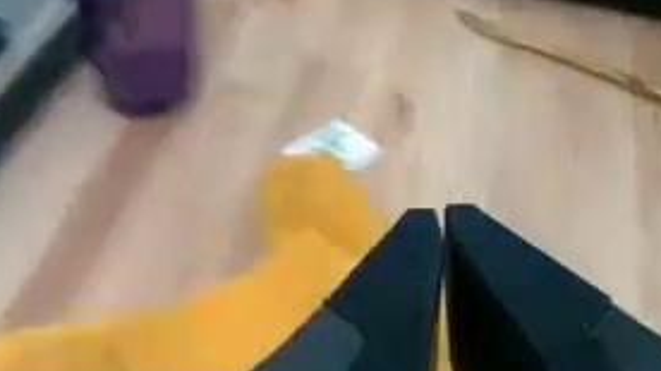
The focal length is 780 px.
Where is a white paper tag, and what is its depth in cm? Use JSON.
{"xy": [334, 140], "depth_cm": 46.7}
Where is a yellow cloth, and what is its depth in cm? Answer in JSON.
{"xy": [173, 353], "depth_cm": 35.3}
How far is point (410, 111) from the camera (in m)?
0.491
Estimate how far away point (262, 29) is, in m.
0.537
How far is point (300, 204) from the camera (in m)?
0.420
